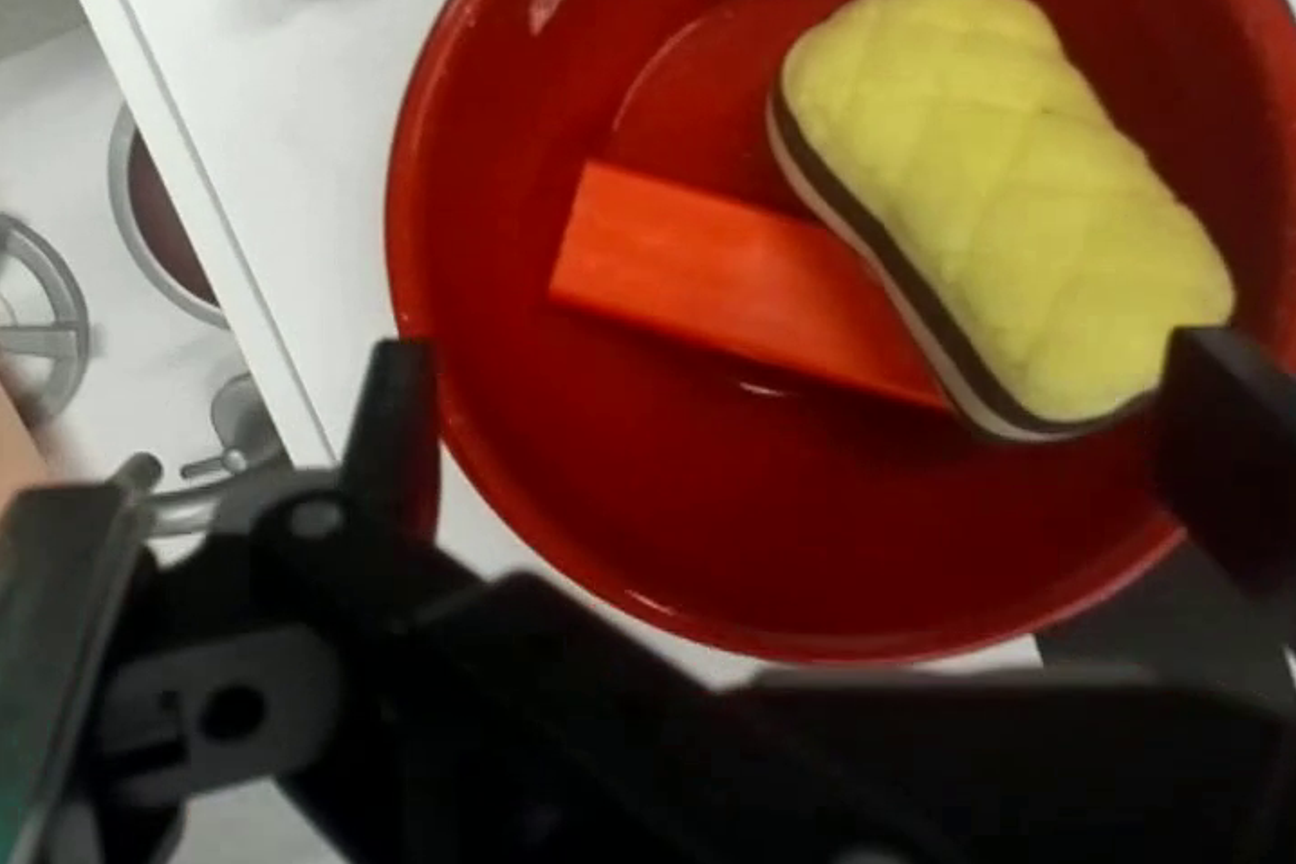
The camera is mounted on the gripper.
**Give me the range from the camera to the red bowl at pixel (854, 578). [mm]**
252

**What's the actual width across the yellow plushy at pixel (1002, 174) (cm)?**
4.8

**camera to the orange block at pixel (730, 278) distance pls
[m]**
0.263

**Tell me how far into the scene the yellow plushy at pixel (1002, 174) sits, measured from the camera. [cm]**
22.2

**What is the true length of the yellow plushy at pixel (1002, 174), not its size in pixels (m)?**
0.084

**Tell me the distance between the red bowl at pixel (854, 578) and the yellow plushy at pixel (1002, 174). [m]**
0.083

